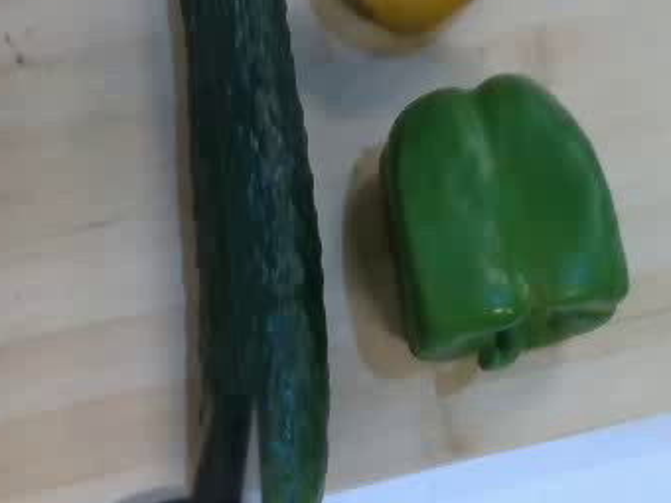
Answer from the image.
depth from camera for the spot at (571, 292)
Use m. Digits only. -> 0.340
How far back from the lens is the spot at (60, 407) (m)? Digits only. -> 0.374
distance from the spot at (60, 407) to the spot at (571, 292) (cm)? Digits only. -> 16.1
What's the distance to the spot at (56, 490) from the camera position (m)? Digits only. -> 0.368
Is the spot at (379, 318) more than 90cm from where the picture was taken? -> no
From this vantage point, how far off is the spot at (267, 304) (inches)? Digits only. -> 13.8
